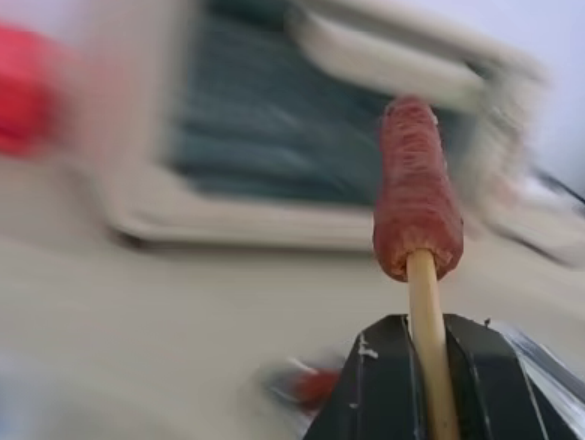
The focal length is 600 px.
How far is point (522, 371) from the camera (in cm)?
7.7
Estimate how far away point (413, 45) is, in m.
0.413
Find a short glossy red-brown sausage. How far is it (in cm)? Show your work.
Location: (417, 191)
Edges: (380, 189), (453, 189)
Span in pixels = 453 - 380 = 73 px
Actual span ≈ 1.6 cm
Depth = focal length * actual span / span in pixels = 600 * 1.6 / 73 = 13.2 cm
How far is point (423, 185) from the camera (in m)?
0.128
